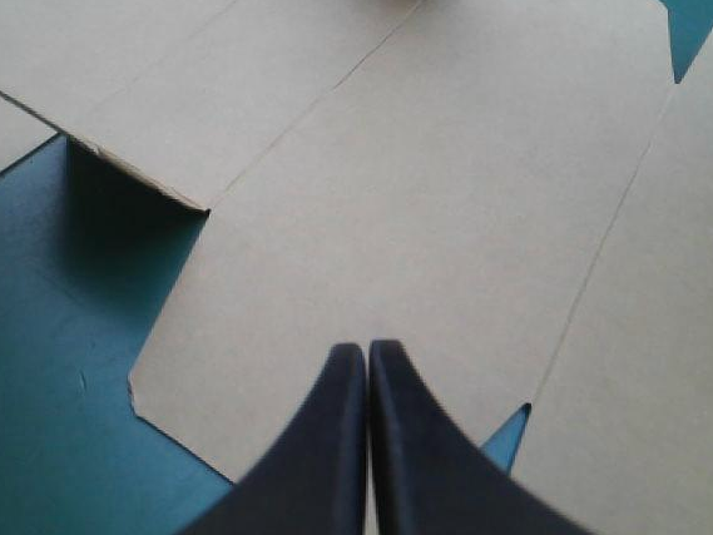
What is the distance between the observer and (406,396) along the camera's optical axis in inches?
3.74

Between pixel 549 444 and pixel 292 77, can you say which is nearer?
pixel 549 444

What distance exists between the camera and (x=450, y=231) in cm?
33.0

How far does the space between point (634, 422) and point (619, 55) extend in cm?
28.1

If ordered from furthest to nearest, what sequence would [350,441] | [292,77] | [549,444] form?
[292,77]
[549,444]
[350,441]

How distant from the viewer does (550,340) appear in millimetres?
300

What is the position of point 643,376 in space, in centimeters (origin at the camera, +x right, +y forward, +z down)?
(13.4, 29.6, 5.1)

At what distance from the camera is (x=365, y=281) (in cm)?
30.6

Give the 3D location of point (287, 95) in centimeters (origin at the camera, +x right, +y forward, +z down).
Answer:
(-4.2, 37.2, -10.5)

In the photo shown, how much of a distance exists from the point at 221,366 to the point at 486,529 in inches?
8.73

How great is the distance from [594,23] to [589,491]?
350 mm

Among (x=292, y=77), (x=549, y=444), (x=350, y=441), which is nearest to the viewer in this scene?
(x=350, y=441)

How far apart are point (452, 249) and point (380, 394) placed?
0.766ft

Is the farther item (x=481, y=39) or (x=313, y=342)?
(x=481, y=39)

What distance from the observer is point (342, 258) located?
12.26 inches

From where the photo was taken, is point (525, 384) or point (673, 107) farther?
point (673, 107)

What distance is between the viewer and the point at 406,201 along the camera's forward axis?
338 millimetres

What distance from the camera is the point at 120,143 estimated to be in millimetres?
331

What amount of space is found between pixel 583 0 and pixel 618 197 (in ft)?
0.675

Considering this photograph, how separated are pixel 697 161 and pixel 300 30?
26.9 centimetres

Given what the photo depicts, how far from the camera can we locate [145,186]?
0.321 metres

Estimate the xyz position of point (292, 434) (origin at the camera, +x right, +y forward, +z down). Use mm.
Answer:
(-9, 86, 23)

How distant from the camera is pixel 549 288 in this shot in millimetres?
318
